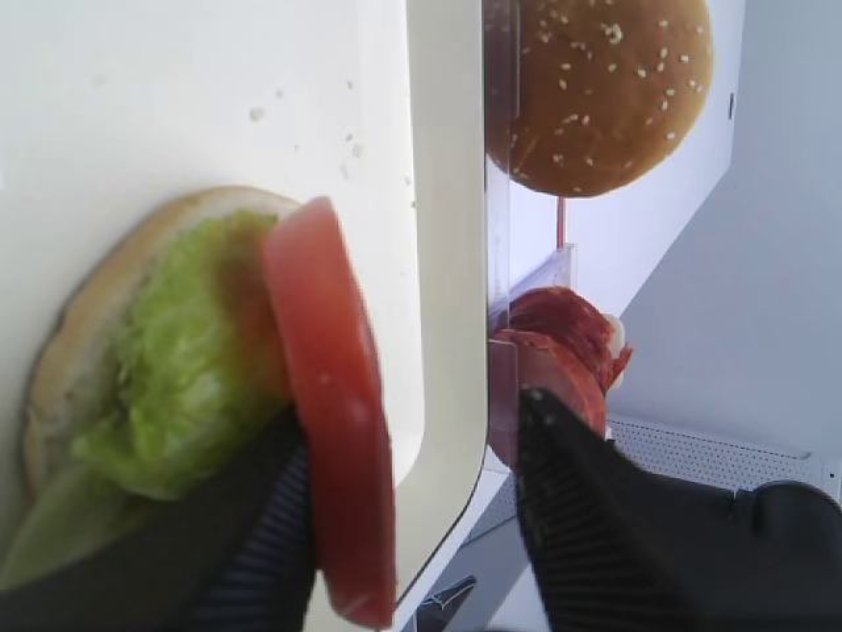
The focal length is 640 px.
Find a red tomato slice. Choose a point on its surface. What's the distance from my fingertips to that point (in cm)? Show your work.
Where the fingertips would meet: pixel (427, 433), depth ≈ 12.1 cm
Red tomato slice: pixel (313, 292), depth ≈ 10.6 cm
Forward = object depth - fingertip depth = 10.6 - 12.1 = -1.5 cm
Right of the fingertips ≈ -1.9 cm
Down from the fingertips ≈ -2.7 cm
Distance = √(forward² + right² + down²) = √((-1.5)² + (-1.9)² + (-2.7)²) = 3.6 cm
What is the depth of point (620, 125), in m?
0.222
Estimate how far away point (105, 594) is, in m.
0.058
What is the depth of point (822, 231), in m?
1.407
